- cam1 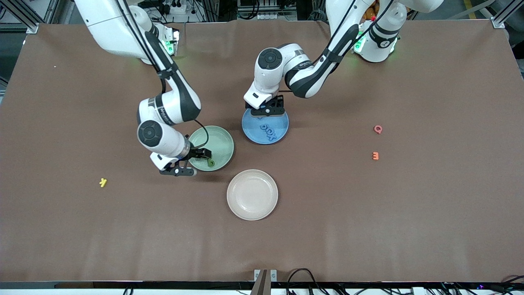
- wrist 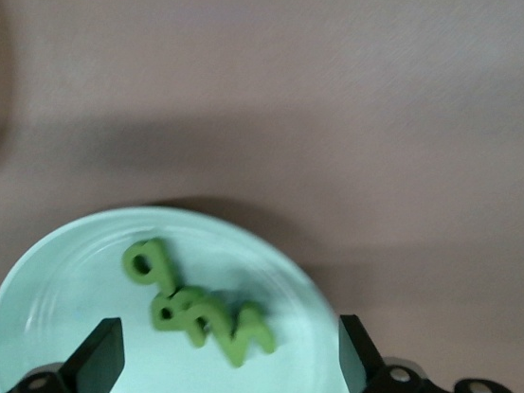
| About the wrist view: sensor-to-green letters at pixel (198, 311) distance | 19.8 cm |
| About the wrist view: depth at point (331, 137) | 18.6 cm |
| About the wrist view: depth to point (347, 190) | 19.3 cm |
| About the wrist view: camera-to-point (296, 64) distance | 17.8 cm |
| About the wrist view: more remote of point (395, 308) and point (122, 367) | Point (395, 308) |
